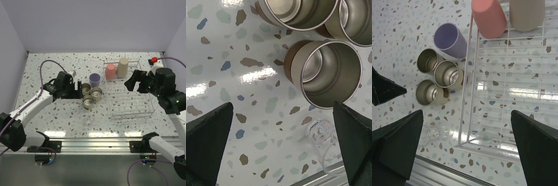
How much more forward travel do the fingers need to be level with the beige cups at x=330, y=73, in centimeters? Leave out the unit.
9.5
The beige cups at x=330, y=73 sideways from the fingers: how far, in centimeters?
right 6.2
